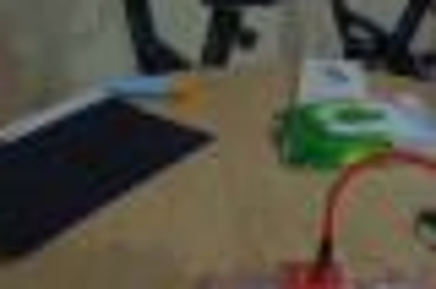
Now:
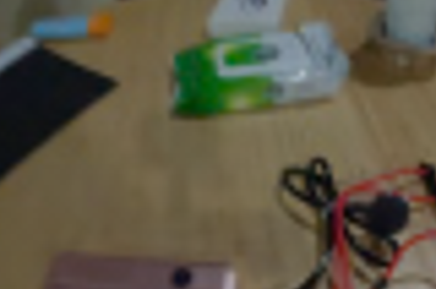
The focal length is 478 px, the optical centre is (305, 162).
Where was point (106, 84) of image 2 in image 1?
[202, 137]
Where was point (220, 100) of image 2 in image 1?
[336, 153]
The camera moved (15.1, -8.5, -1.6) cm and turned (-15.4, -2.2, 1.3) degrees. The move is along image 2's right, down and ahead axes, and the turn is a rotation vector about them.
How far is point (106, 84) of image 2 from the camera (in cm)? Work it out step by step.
In image 1: (202, 137)
Lens distortion: too large to triangulate
Estimated depth ≈ 58.6 cm
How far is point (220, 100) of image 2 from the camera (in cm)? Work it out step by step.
In image 1: (336, 153)
Lens distortion: small
With the camera's turn undone = (336, 153) rotated by (15.4, 2.2, -1.3) degrees = (355, 19)
Disparity in x = 355 − 220 = 135 px
Pixels from centre = 355 − 305 = 50 px
Depth = (focal length × move right − pixels from centre × move ahead) / disparity = (478 × 15.1 − 50 × (-1.6)) / 135 = (7217.8 − (-80)) / 135 = 7297.8 / 135 = 54.1 cm
